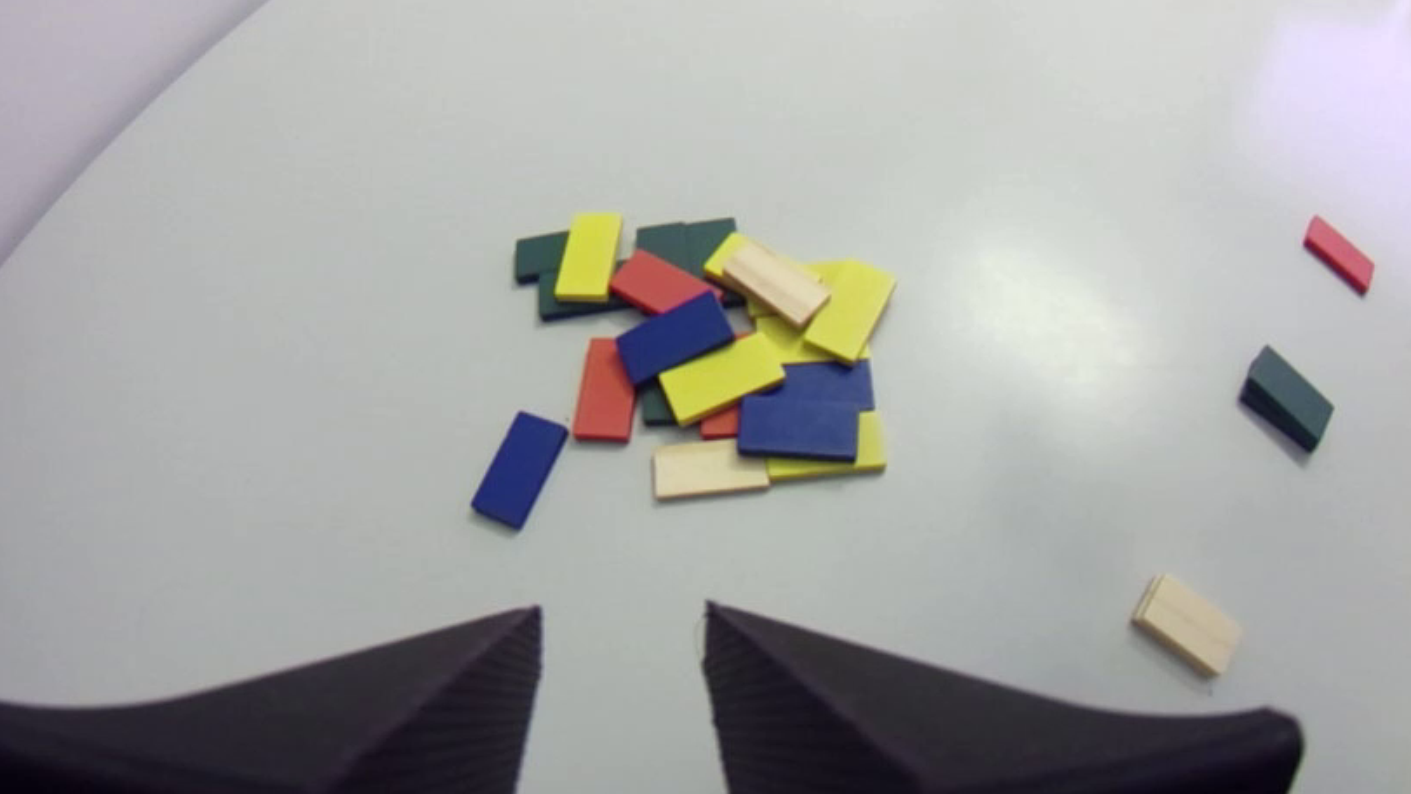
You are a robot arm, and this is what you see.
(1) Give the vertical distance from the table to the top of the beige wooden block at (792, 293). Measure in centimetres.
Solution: 1.6 centimetres
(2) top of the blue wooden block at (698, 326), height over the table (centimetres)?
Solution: 1.8 centimetres
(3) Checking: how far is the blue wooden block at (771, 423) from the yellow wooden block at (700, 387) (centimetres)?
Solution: 2.9 centimetres
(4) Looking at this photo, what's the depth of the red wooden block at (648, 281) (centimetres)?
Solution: 31.0 centimetres
